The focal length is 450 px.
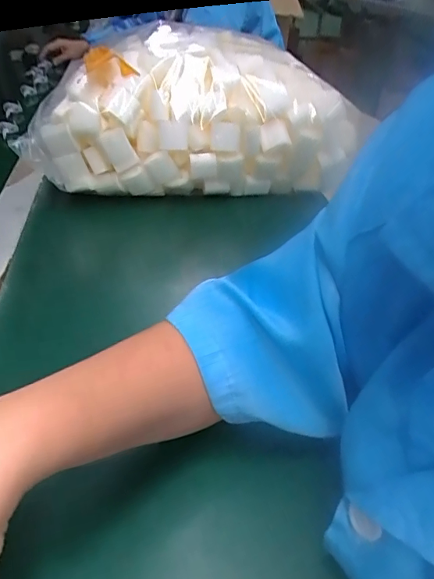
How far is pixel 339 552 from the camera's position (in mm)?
240

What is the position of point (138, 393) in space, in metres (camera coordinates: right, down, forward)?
(-0.041, 0.055, 0.240)

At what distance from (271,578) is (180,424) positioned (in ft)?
0.484

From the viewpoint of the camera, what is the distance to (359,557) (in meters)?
0.231

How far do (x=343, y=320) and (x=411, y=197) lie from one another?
76mm

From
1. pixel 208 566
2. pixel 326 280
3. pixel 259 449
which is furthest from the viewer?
pixel 259 449

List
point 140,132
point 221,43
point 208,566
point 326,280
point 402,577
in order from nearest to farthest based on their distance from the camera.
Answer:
point 402,577 → point 326,280 → point 208,566 → point 140,132 → point 221,43

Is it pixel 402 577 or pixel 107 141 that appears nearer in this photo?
pixel 402 577

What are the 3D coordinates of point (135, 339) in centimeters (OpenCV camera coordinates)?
(-5.1, 3.1, 28.2)

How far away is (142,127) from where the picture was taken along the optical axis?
532mm

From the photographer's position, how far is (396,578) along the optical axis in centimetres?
21.8

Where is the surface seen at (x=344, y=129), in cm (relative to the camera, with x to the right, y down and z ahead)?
(16.5, -20.7, 58.6)

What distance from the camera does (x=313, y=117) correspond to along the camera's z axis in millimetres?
549

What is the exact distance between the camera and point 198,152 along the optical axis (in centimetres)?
55.8

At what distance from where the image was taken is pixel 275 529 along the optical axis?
33.7cm

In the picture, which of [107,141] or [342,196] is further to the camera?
[107,141]

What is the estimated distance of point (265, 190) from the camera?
24.25 inches

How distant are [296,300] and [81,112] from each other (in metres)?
0.363

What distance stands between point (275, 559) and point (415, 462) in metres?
0.172

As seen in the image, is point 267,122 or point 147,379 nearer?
point 147,379

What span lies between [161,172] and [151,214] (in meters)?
0.063

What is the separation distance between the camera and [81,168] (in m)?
0.553

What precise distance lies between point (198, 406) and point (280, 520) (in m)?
0.135
